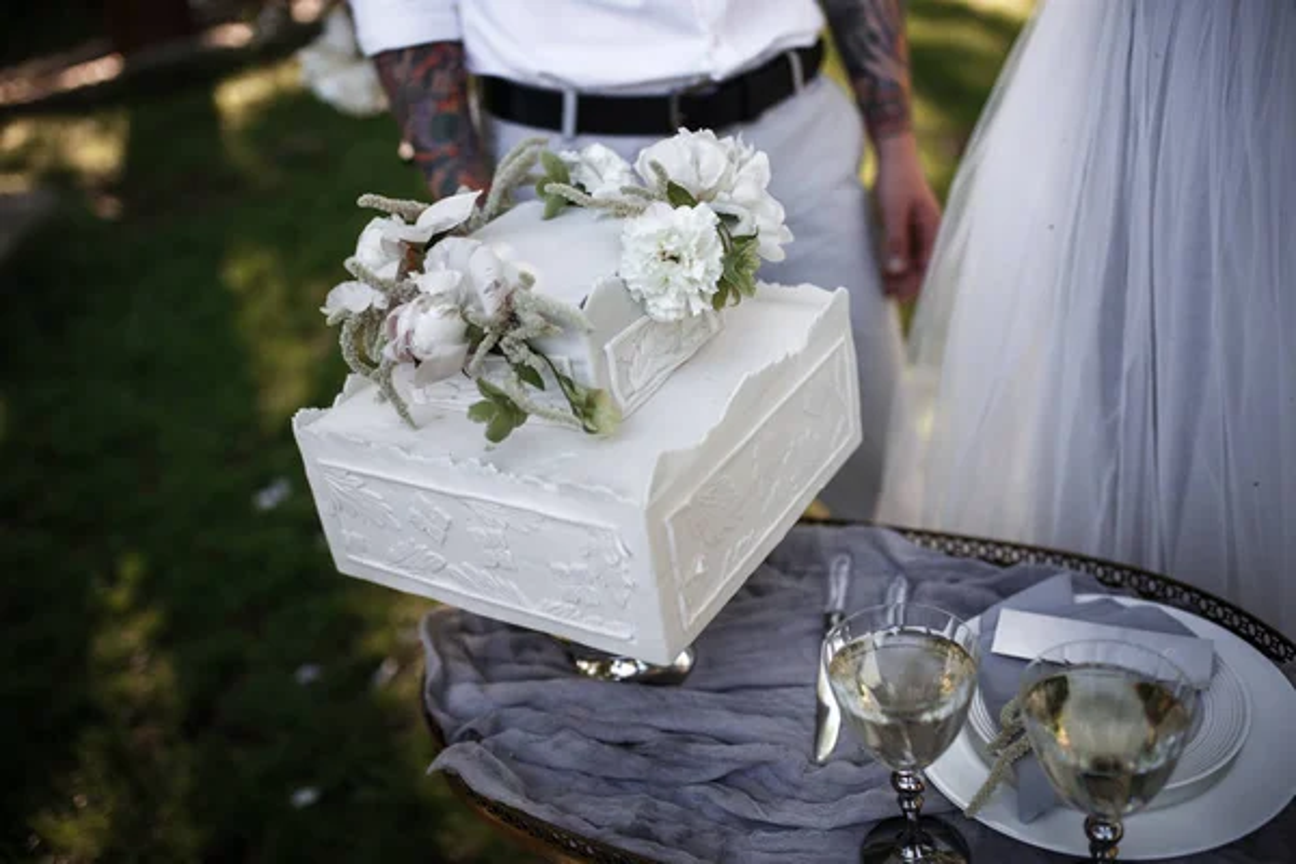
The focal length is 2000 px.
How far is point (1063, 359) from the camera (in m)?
1.544
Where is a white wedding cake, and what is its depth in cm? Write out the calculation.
Pixel: (579, 396)
Edge pixels: (320, 504), (843, 292)
Size in the image = √((843 − 320)² + (504 − 292)²) = 564 px
Actual size ≈ 36.3 cm
Distance from the camera = focal length × actual size ÷ size in the image = 2000 × 36.3 ÷ 564 = 128.7 cm
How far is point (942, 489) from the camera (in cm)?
172.8
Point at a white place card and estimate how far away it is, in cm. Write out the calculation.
Pixel: (1070, 629)
Edge pixels: (996, 629), (1212, 657)
Size in the image = √((1212 − 996)² + (657 − 629)²) = 218 px
Actual size ≈ 14.1 cm
Distance from the camera = focal length × actual size ÷ size in the image = 2000 × 14.1 ÷ 218 = 129.4 cm
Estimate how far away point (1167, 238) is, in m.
1.459
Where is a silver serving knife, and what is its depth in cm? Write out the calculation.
Pixel: (821, 687)
Edge pixels: (821, 763), (839, 556)
Size in the image = √((839 − 821)² + (763 − 556)²) = 208 px
Actual size ≈ 13.8 cm
Distance from the camera = focal length × actual size ÷ size in the image = 2000 × 13.8 ÷ 208 = 132.7 cm
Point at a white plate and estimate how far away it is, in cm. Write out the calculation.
Pixel: (1202, 744)
Edge pixels: (968, 713), (1245, 737)
Size in the image = √((1245 − 968)² + (737 − 713)²) = 278 px
Actual size ≈ 16.8 cm
Distance from the camera = focal length × actual size ÷ size in the image = 2000 × 16.8 ÷ 278 = 120.9 cm
